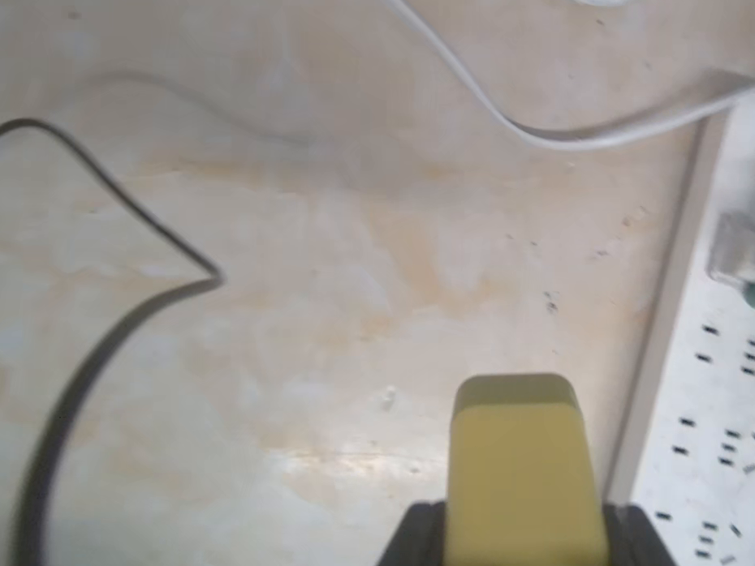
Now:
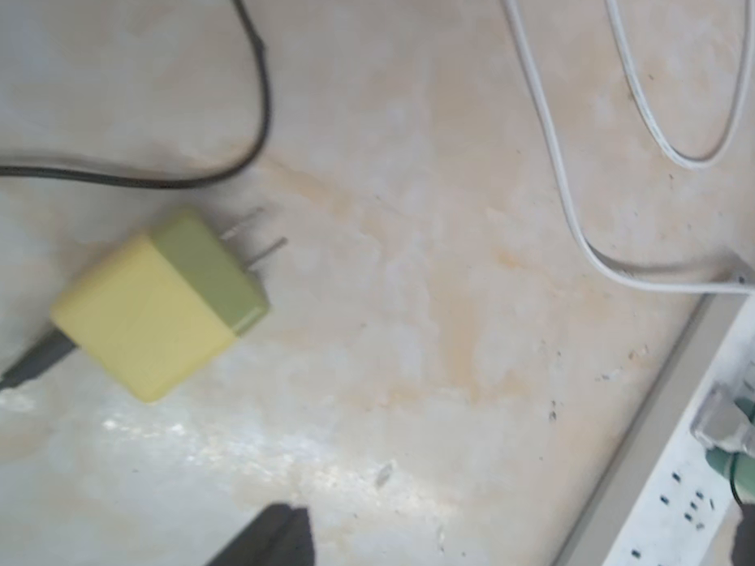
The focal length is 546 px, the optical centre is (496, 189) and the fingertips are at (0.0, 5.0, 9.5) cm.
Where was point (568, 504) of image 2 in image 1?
[610, 393]
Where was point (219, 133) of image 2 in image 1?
[133, 159]
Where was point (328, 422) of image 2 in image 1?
[316, 364]
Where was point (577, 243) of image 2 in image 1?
[506, 128]
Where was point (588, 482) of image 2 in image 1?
[624, 365]
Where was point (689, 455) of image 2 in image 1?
[719, 301]
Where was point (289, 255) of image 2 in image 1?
[223, 231]
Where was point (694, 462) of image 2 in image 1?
[730, 308]
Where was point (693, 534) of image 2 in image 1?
out of view
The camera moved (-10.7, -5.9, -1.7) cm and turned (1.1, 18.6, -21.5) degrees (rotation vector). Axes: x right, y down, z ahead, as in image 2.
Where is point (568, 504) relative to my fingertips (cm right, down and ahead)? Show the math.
In image 1: (610, 393)
Lens distortion: small
Corrected for the turn = (610, 393) rotated by (-1.1, -18.6, 21.5) degrees = (349, 401)
Shift in x = 349 - 568 = -219 px
Pixels from centre = 349 - 496 = -147 px
Depth = (focal length * move right - pixels from centre * move ahead) / shift = (546 * (-10.7) - (-147) * (-1.7)) / (-219) = (-5842.2 - 249.9) / (-219) = -6092.1 / (-219) = 27.8 cm
Right of the camera ≈ 3.6 cm
Down from the camera ≈ 15.0 cm
From the fingertips = (right, down, depth) - fingertips = (3.6, 15.0, 27.8) - (0.0, 5.0, 9.5) = (3.6, 10.0, 18.3) cm
Would the fingertips close on that exact spot? no
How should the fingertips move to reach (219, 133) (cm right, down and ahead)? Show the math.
In image 1: (133, 159)
Lens distortion: small
Corrected for the turn = (133, 159) rotated by (-1.1, -18.6, 21.5) degrees = (-147, -55)
Shift in x = -147 - 219 = -366 px
Pixels from centre = -147 - 496 = -643 px
Depth = (focal length * move right - pixels from centre * move ahead) / shift = (546 * (-10.7) - (-643) * (-1.7)) / (-366) = (-5842.2 - 1093.1) / (-366) = -6935.3 / (-366) = 18.9 cm
Right of the camera = (x - centre x) * depth / focal length = (219 - 496) * 18.9 / 546 = -9.6 cm
Down from the camera = (y - centre y) * depth / focal length = (133 - 189) * 18.9 / 546 = -1.9 cm
From the fingertips = (right, down, depth) - fingertips = (-9.6, -1.9, 18.9) - (0.0, 5.0, 9.5) = (-9.6, -6.9, 9.4) cm
Would the fingertips close on that exact spot? no
